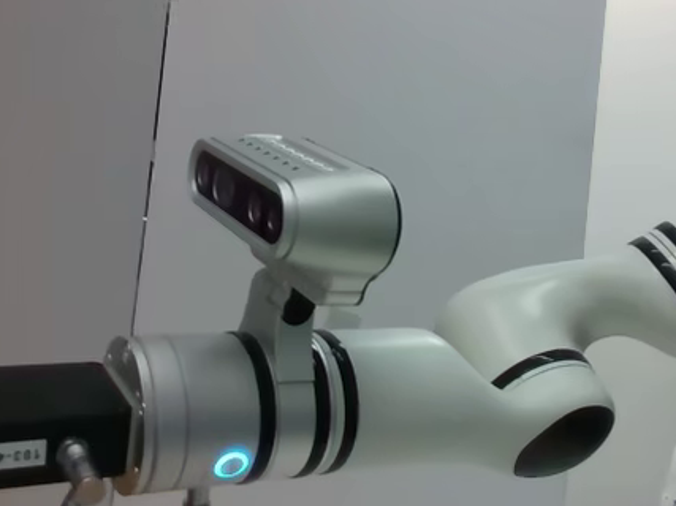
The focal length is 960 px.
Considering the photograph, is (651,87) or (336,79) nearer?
(336,79)

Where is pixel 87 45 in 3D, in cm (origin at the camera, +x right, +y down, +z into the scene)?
(-19.8, -16.5, 77.7)

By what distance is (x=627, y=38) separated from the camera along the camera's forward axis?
7.702 feet

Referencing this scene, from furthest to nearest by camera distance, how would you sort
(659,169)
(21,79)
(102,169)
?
(659,169), (102,169), (21,79)

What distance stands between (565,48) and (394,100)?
15.1 centimetres

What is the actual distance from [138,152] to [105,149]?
57 millimetres

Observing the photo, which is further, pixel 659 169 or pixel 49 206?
pixel 659 169

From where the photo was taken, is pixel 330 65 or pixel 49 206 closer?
pixel 49 206

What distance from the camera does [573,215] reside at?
81.0 cm

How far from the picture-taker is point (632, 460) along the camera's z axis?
89.81 inches

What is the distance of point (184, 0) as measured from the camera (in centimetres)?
90.1

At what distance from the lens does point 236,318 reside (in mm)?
860

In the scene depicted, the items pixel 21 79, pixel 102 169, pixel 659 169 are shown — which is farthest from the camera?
pixel 659 169

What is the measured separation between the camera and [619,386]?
2.314 metres

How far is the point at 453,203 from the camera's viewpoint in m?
0.829

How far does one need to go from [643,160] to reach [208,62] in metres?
1.663

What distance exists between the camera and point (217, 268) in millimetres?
869

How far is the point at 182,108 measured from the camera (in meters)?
0.891

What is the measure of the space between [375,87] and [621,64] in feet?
5.426

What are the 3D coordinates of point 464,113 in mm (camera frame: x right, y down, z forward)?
(109, -121, 837)

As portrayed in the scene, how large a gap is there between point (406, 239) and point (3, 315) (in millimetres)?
334

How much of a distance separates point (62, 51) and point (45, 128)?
0.206 ft

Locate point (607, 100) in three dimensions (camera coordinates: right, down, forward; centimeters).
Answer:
(65.0, -36.9, 234.8)
